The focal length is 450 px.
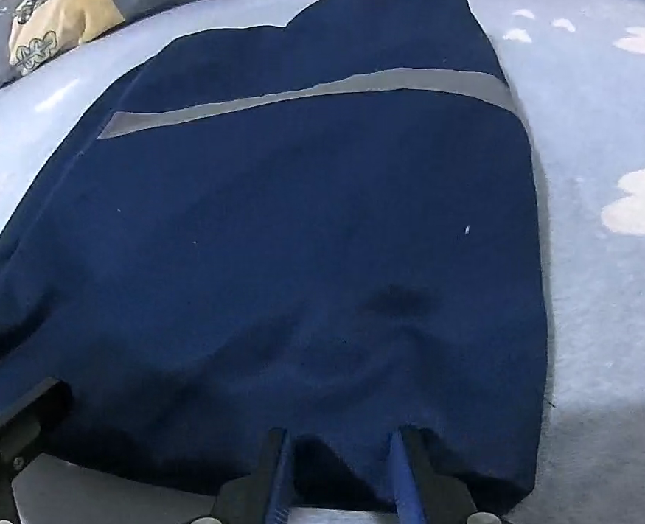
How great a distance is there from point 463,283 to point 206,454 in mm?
102

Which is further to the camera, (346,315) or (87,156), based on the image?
(87,156)

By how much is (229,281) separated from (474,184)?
0.103 meters

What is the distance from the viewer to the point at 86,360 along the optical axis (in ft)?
0.496

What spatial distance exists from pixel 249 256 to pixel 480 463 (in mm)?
108

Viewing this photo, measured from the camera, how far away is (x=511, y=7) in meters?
0.388

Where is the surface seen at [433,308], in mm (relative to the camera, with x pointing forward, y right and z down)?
(146, 37, 15)

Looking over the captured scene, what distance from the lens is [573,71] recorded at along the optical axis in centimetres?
28.7

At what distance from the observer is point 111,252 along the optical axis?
0.595ft

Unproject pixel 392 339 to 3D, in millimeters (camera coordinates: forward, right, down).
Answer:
(141, 22, 24)

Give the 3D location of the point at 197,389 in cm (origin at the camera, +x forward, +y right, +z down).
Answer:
(13.9, -4.1, 4.1)

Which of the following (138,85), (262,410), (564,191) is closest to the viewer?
(262,410)

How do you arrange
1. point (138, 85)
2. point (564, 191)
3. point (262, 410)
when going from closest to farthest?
point (262, 410) < point (564, 191) < point (138, 85)

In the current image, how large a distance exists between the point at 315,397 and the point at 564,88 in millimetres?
279

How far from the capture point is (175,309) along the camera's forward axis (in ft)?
0.524

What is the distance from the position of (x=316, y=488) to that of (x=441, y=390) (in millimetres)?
48

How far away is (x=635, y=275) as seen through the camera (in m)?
0.167

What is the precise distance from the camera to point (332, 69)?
0.745ft

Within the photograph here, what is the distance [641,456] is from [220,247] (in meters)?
0.176

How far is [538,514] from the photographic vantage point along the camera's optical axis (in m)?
0.116

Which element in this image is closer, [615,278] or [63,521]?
[63,521]

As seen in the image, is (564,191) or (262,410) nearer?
(262,410)

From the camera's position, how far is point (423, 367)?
0.135 m
